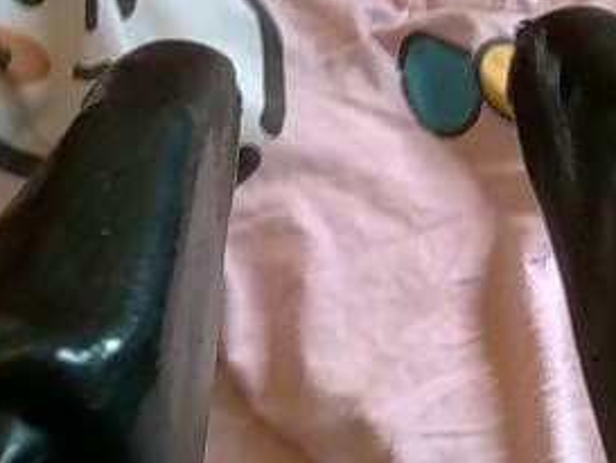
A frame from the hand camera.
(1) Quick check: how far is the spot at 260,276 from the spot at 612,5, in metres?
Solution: Approx. 0.220 m.
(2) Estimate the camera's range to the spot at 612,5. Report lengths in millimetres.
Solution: Approx. 415 mm.
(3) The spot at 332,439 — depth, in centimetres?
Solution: Approx. 30.4 cm.
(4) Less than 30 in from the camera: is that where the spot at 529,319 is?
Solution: Yes.
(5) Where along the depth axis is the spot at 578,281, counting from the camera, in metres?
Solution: Approx. 0.084 m.
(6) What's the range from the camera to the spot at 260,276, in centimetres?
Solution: Approx. 33.1 cm.
